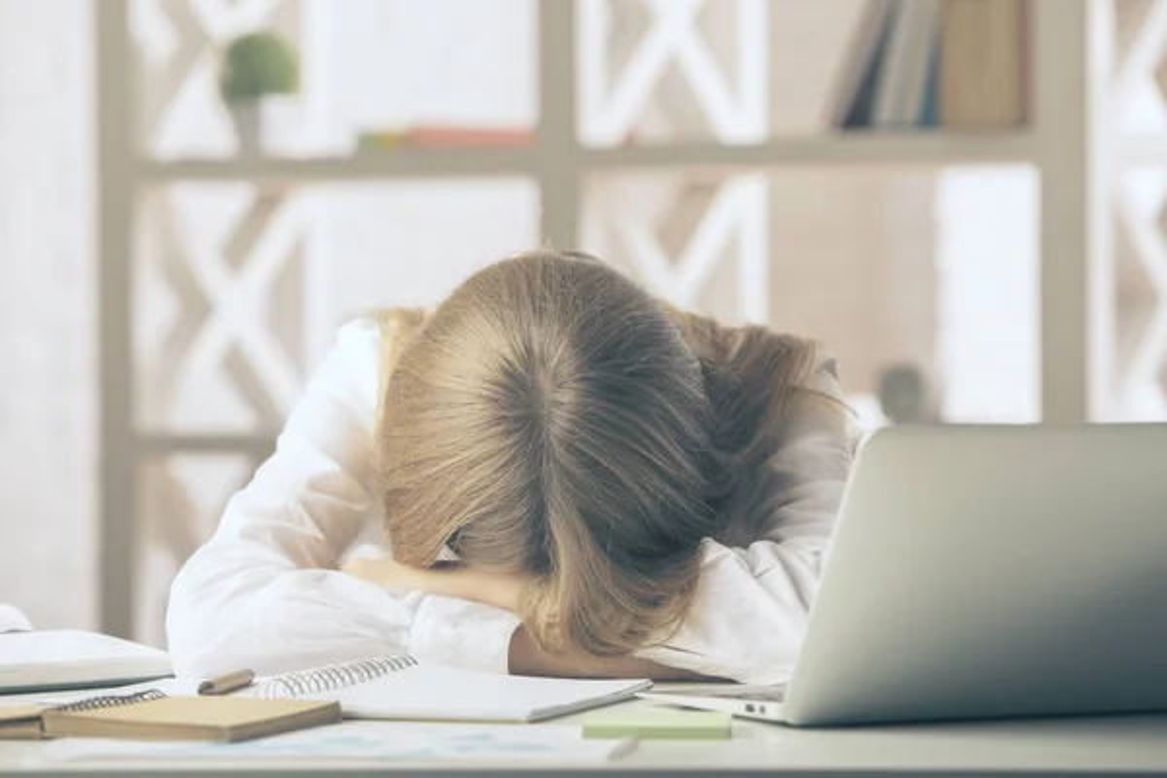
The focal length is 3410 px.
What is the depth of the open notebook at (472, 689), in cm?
180.0
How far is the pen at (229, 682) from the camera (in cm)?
183.8
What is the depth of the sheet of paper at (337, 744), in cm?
163.4
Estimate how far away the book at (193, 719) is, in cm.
169.3
